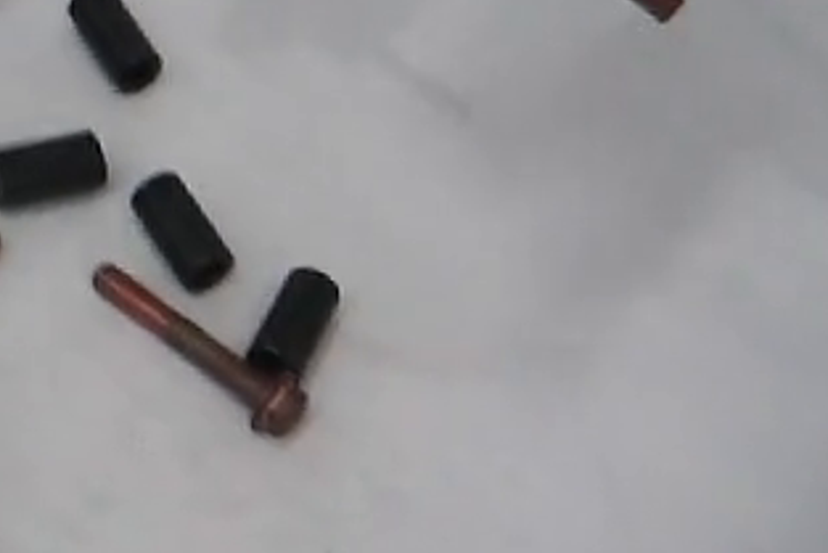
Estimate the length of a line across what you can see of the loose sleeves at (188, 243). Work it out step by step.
Physical span ≈ 3.8 cm
Edges: (146, 183), (218, 285)
Span in the image = sqrt((218 - 146)^2 + (285 - 183)^2) = 125 px
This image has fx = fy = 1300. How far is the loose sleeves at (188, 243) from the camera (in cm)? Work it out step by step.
Distance from the camera = focal length * physical span / span in the image = 1300 * 3.8 / 125 = 39.5 cm
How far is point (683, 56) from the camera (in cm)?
50.5
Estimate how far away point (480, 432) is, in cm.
39.9
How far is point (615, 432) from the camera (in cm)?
40.9
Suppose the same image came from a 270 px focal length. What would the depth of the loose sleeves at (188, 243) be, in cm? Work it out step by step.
Distance from the camera = focal length * physical span / span in the image = 270 * 3.8 / 125 = 8.2 cm
